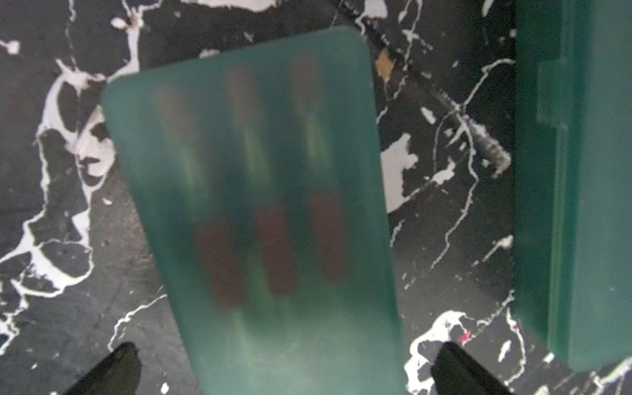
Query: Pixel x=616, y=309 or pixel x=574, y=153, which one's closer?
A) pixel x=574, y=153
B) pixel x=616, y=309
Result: A
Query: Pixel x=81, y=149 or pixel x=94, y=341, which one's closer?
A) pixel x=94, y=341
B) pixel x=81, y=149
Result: B
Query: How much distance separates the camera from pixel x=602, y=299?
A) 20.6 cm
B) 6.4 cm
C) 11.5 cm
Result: C
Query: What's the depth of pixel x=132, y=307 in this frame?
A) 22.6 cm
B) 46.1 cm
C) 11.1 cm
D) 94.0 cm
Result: C
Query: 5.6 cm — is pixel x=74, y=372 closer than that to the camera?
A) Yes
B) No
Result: B
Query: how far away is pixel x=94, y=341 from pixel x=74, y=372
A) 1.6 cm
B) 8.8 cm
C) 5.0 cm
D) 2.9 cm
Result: A
